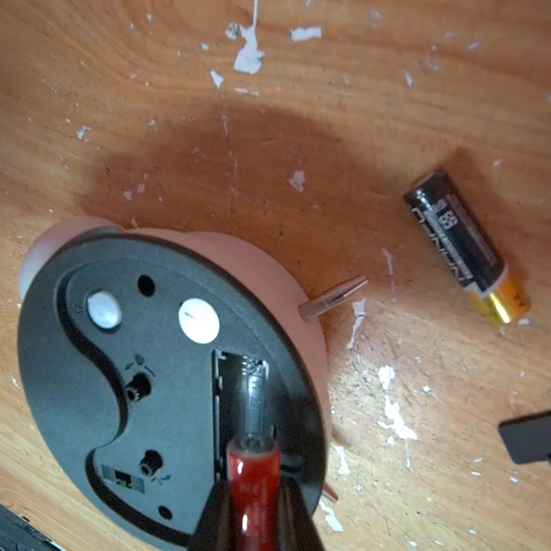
> How long would the black-and-gold battery at (x=478, y=265) be if I held it up to a ruler? Report lengths in cm.
4.9 cm.
